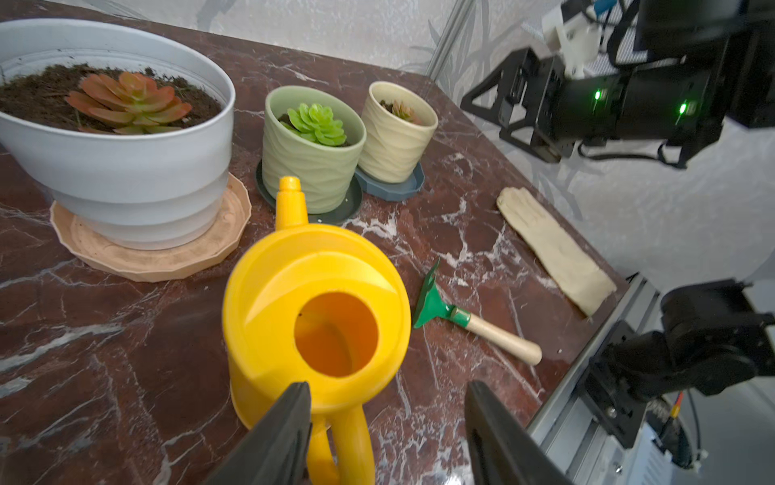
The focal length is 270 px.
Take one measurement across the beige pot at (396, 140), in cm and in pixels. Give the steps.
Physical span ≈ 13.8 cm
Edges: (370, 175), (410, 91)
Span in the image = √((410 - 370)² + (175 - 91)²) = 93 px
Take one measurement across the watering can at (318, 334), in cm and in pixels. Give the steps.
Physical span ≈ 8.6 cm
Edges: (223, 311), (404, 355)
Span in the image = √((404 - 223)² + (355 - 311)²) = 186 px
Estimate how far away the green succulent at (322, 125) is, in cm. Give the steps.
Physical span ≈ 5.7 cm
Edges: (288, 115), (343, 131)
Span in the image = √((343 - 288)² + (131 - 115)²) = 57 px
Depth = focal length · physical span / span in the image = 270 · 5.7 / 57 = 27.0 cm
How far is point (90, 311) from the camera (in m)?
0.194
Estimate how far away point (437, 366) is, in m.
0.274
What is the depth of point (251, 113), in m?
0.392
